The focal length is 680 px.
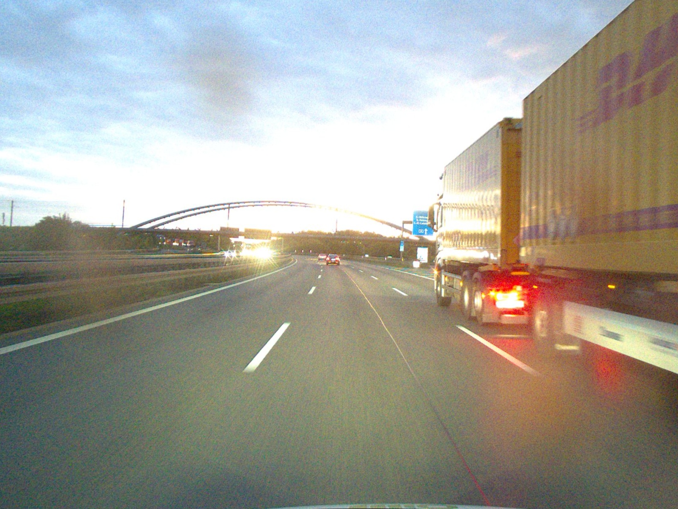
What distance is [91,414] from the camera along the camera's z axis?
6582 mm

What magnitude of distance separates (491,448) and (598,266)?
123 inches

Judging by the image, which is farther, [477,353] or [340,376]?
[477,353]

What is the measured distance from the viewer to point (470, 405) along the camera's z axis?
696cm

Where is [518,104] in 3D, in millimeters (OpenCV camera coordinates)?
(3098, -2457, 11641)

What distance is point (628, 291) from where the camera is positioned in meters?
8.55

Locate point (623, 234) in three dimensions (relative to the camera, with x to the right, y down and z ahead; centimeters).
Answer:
(301, -20, 712)

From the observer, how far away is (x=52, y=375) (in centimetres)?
854

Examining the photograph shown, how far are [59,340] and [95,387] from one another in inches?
175

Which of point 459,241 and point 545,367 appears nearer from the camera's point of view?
point 545,367

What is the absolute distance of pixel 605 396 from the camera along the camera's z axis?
7.50m

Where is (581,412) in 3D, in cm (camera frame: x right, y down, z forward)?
(239, 149, 667)

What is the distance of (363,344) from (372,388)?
3.79m

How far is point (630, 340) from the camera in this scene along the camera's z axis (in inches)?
278

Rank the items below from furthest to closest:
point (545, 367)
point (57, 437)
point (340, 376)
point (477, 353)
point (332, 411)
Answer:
point (477, 353) → point (545, 367) → point (340, 376) → point (332, 411) → point (57, 437)

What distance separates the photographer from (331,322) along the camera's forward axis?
15.3 metres

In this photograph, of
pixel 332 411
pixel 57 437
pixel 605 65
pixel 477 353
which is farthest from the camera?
pixel 477 353

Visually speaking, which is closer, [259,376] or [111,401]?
[111,401]

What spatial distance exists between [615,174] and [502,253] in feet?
17.7

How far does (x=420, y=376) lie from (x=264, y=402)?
235 cm

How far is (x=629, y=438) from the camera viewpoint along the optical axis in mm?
5686

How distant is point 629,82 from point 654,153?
93 centimetres

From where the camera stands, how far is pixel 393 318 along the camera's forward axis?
1633 centimetres
